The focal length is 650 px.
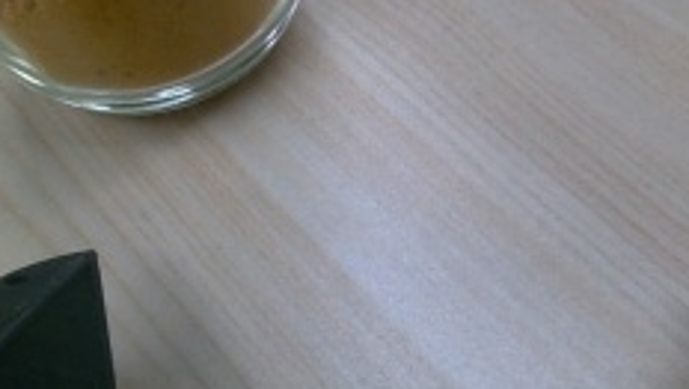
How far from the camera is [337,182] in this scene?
9.1 cm

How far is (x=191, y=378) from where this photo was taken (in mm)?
76

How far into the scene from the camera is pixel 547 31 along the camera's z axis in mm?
106

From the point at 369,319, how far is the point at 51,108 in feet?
0.189

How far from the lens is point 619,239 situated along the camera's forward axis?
0.282ft

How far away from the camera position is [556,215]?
0.088 m

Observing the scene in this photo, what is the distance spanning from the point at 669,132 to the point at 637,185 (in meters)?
0.012

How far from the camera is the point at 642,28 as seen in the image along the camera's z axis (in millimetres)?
107

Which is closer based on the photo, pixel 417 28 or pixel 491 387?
pixel 491 387

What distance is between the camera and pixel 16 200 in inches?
3.53

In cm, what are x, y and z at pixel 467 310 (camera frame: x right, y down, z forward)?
(1.6, 1.5, 8.1)

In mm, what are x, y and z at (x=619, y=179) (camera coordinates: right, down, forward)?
(39, -2, 91)

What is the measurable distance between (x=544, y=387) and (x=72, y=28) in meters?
0.070

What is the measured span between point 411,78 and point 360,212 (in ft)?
0.083

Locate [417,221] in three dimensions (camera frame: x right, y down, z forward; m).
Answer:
(0.010, 0.004, 0.088)

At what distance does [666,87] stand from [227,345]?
77 mm

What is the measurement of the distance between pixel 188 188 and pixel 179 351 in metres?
0.024

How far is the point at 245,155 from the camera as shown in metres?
0.093

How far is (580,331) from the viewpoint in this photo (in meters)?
0.079
